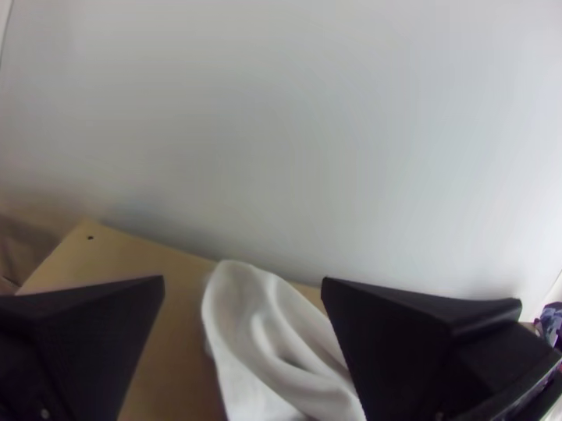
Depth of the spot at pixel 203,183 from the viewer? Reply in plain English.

From the viewpoint of this photo, the spot at pixel 203,183 is 345 millimeters away.

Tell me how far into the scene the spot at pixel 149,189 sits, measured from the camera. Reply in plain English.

The spot at pixel 149,189 appears at a camera distance of 340 millimeters.

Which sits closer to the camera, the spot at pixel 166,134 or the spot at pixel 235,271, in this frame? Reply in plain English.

In the comparison between the spot at pixel 166,134 and the spot at pixel 235,271, the closer to the camera is the spot at pixel 235,271.

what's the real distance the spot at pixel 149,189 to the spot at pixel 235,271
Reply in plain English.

The actual distance between the spot at pixel 149,189 and the spot at pixel 235,271 is close to 218 millimeters.

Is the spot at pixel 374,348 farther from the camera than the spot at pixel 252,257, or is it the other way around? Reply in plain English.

Between the spot at pixel 374,348 and the spot at pixel 252,257, the more distant from the lens is the spot at pixel 252,257.

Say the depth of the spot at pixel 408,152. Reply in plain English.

Measured from the camera, the spot at pixel 408,152 is 354 millimeters away.

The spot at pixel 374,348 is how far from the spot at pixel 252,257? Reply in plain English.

Going straight from the spot at pixel 252,257 to the spot at pixel 374,348 covers 343 millimeters.

